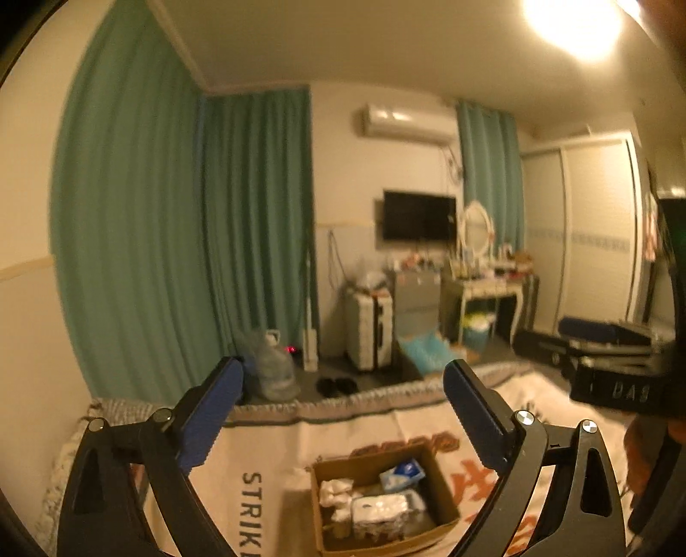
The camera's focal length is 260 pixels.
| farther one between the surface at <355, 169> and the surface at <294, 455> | surface at <355, 169> |
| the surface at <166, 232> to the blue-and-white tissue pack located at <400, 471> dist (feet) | 5.1 |
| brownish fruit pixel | no brownish fruit in this image |
